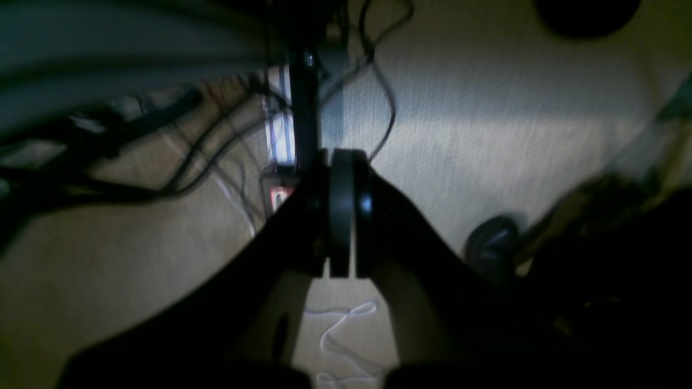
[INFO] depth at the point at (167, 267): 28.0 inches
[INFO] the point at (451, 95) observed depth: 22.6 inches
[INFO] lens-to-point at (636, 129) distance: 23.0 inches
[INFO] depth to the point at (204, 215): 25.3 inches
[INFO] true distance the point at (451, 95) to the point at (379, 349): 29.0 inches
